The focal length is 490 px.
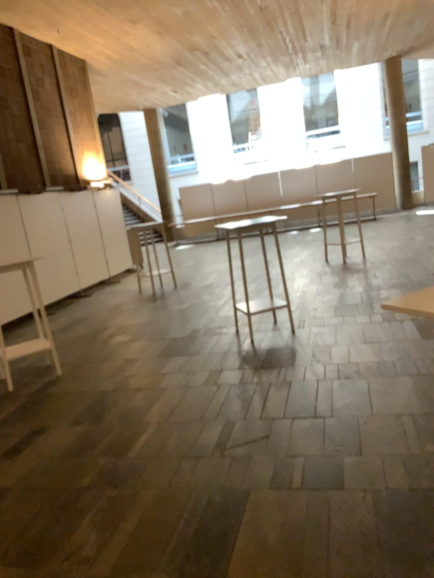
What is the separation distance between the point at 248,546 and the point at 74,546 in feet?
2.74

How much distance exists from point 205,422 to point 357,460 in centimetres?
111

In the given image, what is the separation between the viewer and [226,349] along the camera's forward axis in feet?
15.7

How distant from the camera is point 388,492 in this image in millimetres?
2340

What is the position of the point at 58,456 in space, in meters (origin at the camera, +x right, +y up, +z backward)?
(-1.03, -1.14, -3.20)

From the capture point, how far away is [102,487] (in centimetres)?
276

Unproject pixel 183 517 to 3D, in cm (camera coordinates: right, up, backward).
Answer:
(-16, -115, -238)

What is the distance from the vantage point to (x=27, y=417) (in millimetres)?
3889

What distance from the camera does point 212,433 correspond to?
3184mm

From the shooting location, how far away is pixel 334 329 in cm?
482

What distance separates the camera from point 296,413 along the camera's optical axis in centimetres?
330

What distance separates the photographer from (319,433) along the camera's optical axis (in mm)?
2982

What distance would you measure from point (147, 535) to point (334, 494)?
921 mm

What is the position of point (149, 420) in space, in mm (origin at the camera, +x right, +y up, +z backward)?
(-483, -995, -3521)

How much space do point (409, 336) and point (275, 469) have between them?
231 centimetres

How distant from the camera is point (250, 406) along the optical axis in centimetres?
351
